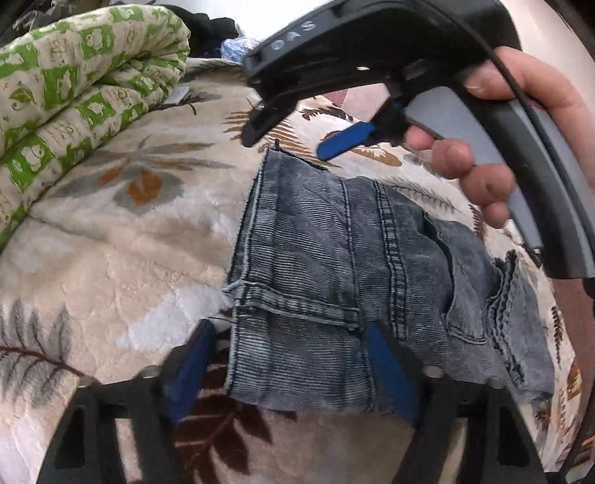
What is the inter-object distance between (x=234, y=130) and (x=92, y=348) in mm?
267

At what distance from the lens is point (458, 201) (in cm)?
42.8

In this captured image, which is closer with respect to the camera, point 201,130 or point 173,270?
point 173,270

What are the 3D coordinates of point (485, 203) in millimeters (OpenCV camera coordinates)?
(80, -18, 80)

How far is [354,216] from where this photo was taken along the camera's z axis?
6.87 inches

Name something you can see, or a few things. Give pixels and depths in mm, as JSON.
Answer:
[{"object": "grey-blue denim pants", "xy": [341, 270], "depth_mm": 139}]

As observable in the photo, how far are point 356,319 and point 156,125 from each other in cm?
28.5

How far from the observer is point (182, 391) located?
0.063 metres

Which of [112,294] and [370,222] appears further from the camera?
[370,222]

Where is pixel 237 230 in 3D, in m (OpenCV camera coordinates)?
(-0.042, -0.008, 0.167)

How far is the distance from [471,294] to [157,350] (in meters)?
0.266

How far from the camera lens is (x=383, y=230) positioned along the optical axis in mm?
175

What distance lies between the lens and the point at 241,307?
0.101 m

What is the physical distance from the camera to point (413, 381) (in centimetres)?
6.2

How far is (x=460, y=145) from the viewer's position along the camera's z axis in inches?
3.12

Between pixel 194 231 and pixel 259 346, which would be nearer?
pixel 259 346

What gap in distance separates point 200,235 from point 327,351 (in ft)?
0.352

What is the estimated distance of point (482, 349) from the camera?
15.8 centimetres
